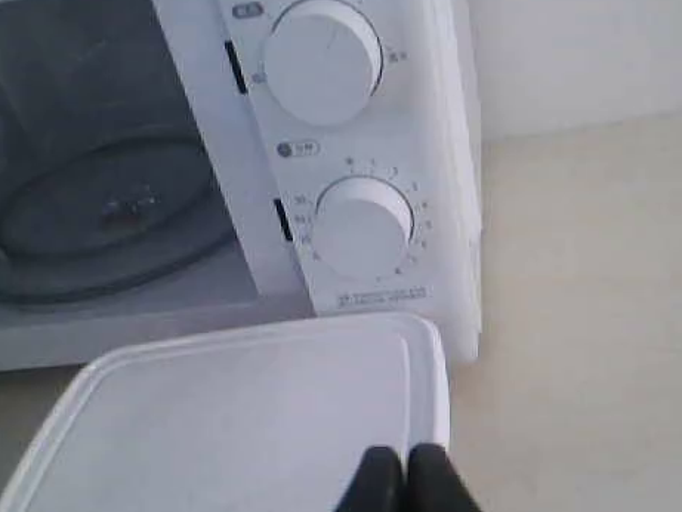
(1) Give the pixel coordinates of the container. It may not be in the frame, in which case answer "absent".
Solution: (218, 450)
